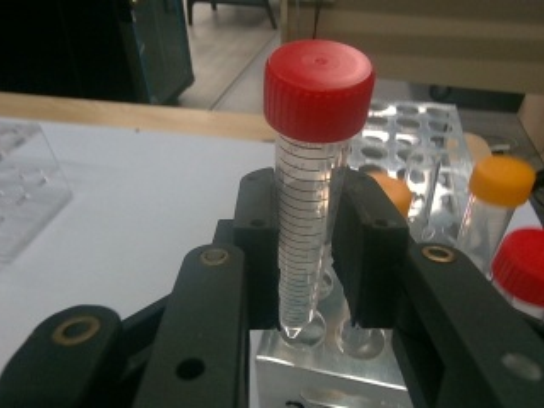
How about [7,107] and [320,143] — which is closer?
[320,143]

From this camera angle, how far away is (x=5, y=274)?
26.7cm

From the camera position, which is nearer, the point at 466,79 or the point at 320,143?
the point at 320,143

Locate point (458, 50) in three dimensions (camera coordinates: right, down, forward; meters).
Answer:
(0.674, -0.557, 1.318)

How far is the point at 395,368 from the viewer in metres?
0.136

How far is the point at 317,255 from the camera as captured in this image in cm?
9.6

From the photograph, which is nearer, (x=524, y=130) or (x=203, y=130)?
(x=203, y=130)

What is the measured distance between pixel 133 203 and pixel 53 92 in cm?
132.9

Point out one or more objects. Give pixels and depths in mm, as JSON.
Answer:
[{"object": "metal rack", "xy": [327, 364], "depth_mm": 138}]

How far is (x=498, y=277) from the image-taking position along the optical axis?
10.4cm

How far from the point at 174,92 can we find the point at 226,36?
137.6cm

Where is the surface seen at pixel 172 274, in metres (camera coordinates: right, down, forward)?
(-0.071, 0.051, 0.266)

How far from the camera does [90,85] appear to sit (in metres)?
1.429

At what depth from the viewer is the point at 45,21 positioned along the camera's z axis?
4.027 feet

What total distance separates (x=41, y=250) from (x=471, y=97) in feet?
7.611

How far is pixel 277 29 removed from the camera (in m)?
3.200

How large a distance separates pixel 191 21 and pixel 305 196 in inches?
148.22

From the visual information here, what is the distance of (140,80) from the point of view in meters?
1.531
